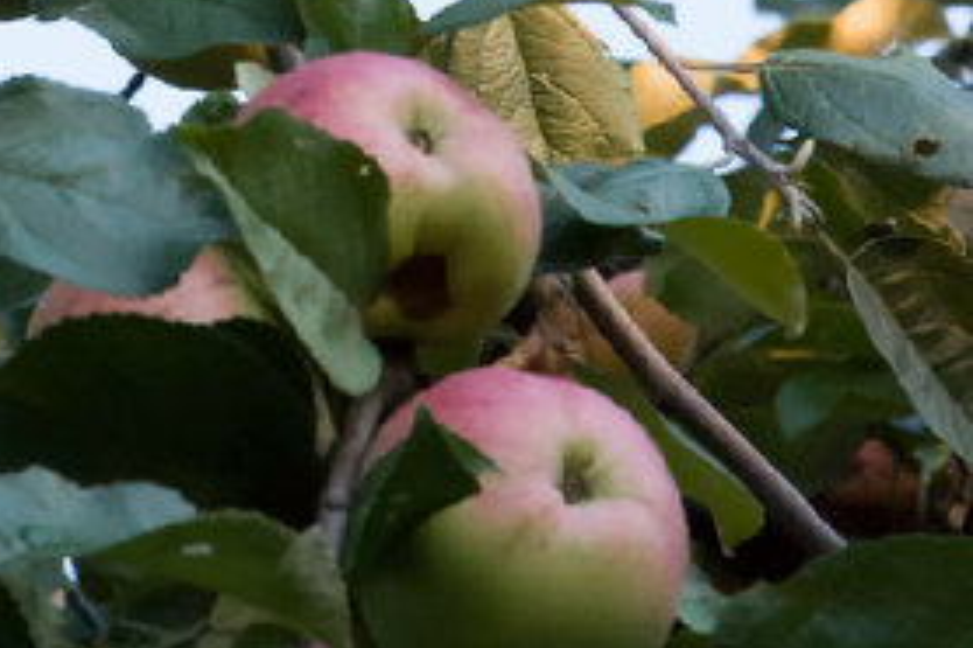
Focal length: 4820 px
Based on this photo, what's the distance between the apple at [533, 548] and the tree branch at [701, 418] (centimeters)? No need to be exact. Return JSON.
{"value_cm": 16}

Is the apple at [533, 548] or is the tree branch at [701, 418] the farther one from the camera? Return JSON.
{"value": "tree branch"}

